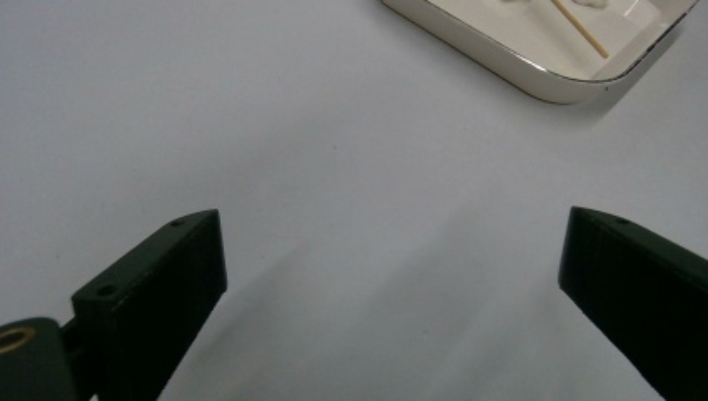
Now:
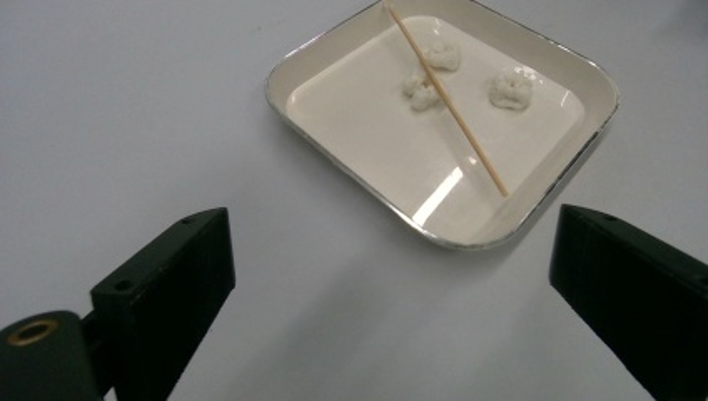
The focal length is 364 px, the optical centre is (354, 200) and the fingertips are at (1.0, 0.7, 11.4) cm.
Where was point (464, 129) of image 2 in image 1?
[561, 9]
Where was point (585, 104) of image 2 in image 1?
[659, 6]
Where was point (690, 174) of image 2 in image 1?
out of view
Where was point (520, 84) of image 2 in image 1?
out of view
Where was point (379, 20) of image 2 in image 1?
out of view
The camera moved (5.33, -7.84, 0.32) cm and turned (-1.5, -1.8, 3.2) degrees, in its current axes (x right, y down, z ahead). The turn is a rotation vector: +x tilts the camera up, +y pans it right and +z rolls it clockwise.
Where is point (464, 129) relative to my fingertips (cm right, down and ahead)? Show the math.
Same point in image 1: (561, 9)
Lens distortion: small
With the camera's turn undone = (561, 9) rotated by (1.5, 1.8, -3.2) degrees = (568, -19)
Parallax in y = -19 − 129 = -148 px
Pixels from centre = -19 − 200 = -219 px
Depth = (focal length × move down − pixels from centre × move ahead) / parallax = (364 × (-7.84) − (-219) × 0.32) / (-148) = (-2853.76 − (-70.08)) / (-148) = -2783.68 / (-148) = 18.8 cm
Right of the camera = (x − centre x) × depth / focal length = (464 − 354) × 18.8 / 364 = 5.7 cm
Down from the camera = (y − centre y) × depth / focal length = (129 − 200) × 18.8 / 364 = -3.7 cm
Offset = (right, down, depth) − fingertips = (5.7, -3.7, 18.8) − (1.0, 0.7, 11.4) = (4.7, -4.4, 7.4) cm
If I closed now, would that point be between the fingertips? no
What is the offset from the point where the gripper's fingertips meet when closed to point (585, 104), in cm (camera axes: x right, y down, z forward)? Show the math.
Same point in image 1: (659, 6)
Lens distortion: small
With the camera's turn undone = (659, 6) rotated by (1.5, 1.8, -3.2) degrees = (672, -30)
Parallax in y = -30 − 104 = -134 px
Pixels from centre = -30 − 200 = -230 px
Depth = (focal length × move down − pixels from centre × move ahead) / parallax = (364 × (-7.84) − (-230) × 0.32) / (-134) = (-2853.76 − (-73.6)) / (-134) = -2780.16 / (-134) = 20.7 cm
Right of the camera ≈ 13.3 cm
Down from the camera ≈ -5.5 cm
Offset = (right, down, depth) − fingertips = (13.3, -5.5, 20.7) − (1.0, 0.7, 11.4) = (12.3, -6.2, 9.3) cm
If I closed now, would that point be between the fingertips? no
